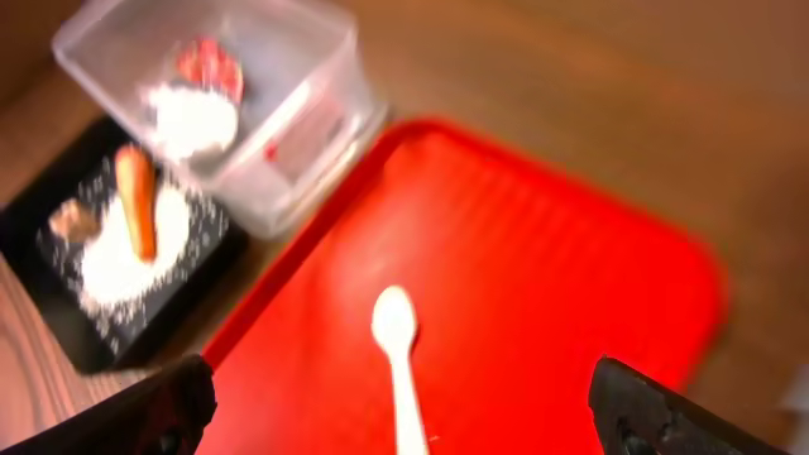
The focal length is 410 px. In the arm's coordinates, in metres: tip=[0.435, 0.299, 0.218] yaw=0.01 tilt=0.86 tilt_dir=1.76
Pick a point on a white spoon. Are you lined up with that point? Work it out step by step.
White spoon: pixel (403, 354)
Spot straight below the gripper: (464, 397)
Offset right in the picture ≈ -0.046 m
Offset up in the picture ≈ 0.031 m
Picture right, in the arm's axes = (cos(yaw), sin(yaw)) = (cos(0.01), sin(0.01)) = (1.000, 0.010)
Picture up, in the arm's axes = (-sin(yaw), cos(yaw)) = (-0.010, 1.000)
Move = offset right × picture right + offset up × picture up = -0.046 × (1.000, 0.010) + 0.031 × (-0.010, 1.000) = (-0.046, 0.031) m
New position = tip + move = (0.435, 0.299) + (-0.046, 0.031) = (0.389, 0.330) m
Distance to move = √((-0.046)² + 0.031²) = 0.055 m
Lined up (within 0.02 m)? 0.055 ≥ 0.02, so no
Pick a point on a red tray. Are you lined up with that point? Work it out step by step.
Red tray: pixel (555, 253)
Spot straight below the gripper: (464, 397)
Offset right in the picture ≈ 0.076 m
Offset up in the picture ≈ 0.105 m
Picture right, in the arm's axes = (cos(yaw), sin(yaw)) = (cos(0.01), sin(0.01)) = (1.000, 0.010)
Picture up, in the arm's axes = (-sin(yaw), cos(yaw)) = (-0.010, 1.000)
Move = offset right × picture right + offset up × picture up = 0.076 × (1.000, 0.010) + 0.105 × (-0.010, 1.000) = (0.075, 0.106) m
New position = tip + move = (0.435, 0.299) + (0.075, 0.106) = (0.510, 0.405) m
Distance to move = √(0.075² + 0.106²) = 0.130 m
Lined up (within 0.02 m)? 0.130 ≥ 0.02, so no
